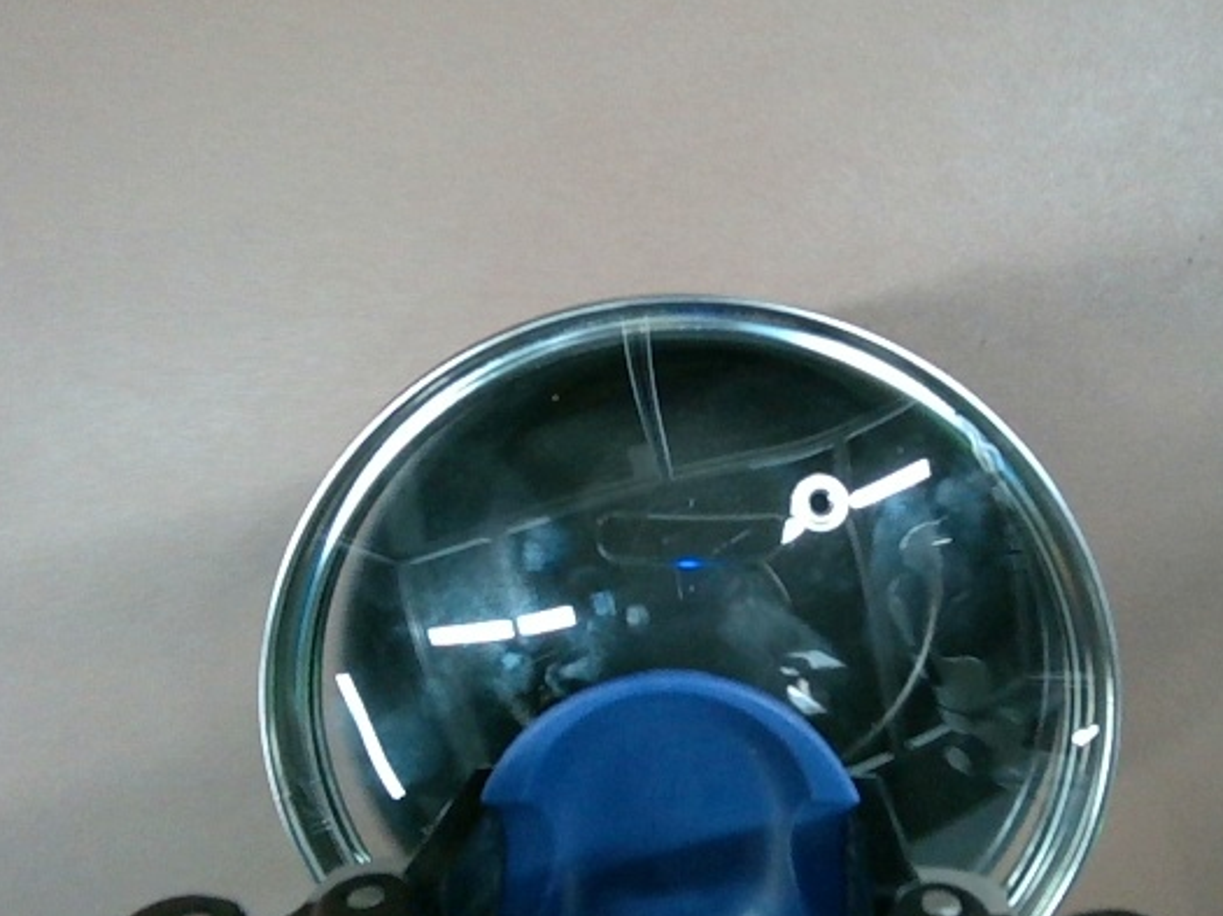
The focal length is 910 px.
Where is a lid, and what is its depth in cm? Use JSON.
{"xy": [739, 497], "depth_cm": 18.5}
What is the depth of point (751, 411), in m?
0.18
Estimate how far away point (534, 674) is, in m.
0.19
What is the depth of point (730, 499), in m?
0.19
